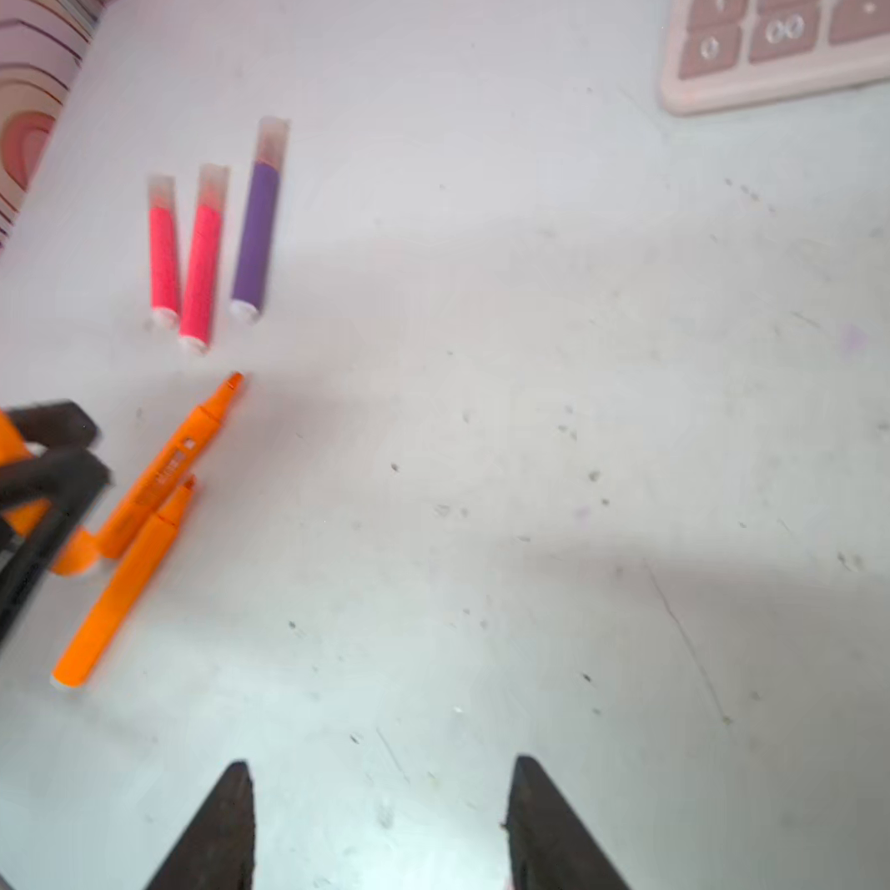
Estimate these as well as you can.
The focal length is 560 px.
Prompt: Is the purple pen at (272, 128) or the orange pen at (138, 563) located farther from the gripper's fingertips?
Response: purple pen

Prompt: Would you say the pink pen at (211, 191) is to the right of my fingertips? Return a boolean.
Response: false

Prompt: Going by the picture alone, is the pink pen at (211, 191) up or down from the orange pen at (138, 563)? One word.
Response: up

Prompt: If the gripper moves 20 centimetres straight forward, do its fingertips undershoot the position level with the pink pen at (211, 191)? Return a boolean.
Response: true

